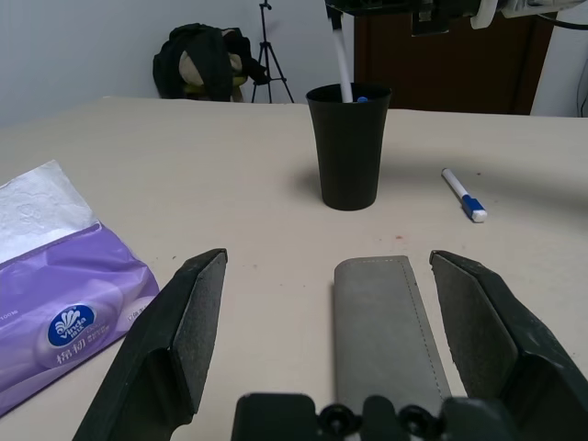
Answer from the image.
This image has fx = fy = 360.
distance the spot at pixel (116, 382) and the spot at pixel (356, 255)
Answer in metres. 0.268 metres
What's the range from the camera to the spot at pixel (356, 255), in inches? About 12.5 inches.
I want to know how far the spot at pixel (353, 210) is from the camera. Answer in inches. Estimated at 15.1 inches.
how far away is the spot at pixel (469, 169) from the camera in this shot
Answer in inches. Around 17.3 inches.
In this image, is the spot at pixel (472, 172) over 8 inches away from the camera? yes
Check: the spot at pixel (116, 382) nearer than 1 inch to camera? no
